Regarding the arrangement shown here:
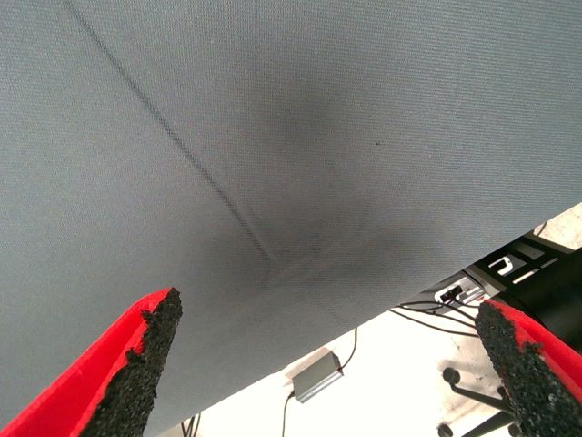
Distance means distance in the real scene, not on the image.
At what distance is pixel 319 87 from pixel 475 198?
9.6 cm

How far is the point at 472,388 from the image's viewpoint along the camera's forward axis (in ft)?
5.097

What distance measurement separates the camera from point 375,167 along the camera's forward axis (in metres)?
0.161

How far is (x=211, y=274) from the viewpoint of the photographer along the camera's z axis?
0.172 metres

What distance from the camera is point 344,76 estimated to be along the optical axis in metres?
0.142

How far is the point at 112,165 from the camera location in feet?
0.473

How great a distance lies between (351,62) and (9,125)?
13.4 cm

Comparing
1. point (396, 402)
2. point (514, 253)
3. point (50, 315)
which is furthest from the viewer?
point (396, 402)

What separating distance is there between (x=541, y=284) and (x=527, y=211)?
1.134 ft

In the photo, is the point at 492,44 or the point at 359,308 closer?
the point at 492,44

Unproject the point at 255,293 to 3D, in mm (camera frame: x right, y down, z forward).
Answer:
(-21, 36, 180)

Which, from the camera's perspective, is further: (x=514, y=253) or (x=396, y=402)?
(x=396, y=402)

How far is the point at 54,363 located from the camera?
0.597 feet

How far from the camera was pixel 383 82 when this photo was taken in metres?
0.145

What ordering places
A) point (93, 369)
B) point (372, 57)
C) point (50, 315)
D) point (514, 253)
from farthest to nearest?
1. point (514, 253)
2. point (50, 315)
3. point (372, 57)
4. point (93, 369)

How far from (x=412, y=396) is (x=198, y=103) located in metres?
1.692

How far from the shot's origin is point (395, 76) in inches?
5.70

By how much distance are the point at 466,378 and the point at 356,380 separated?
1.667ft

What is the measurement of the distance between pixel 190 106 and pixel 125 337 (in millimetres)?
95

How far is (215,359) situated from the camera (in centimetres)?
19.5

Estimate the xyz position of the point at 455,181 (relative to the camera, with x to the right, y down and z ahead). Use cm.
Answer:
(7.6, -1.9, 16.9)

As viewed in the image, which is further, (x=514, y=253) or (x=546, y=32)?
(x=514, y=253)

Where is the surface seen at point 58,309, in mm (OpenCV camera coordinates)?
(-115, 42, 169)
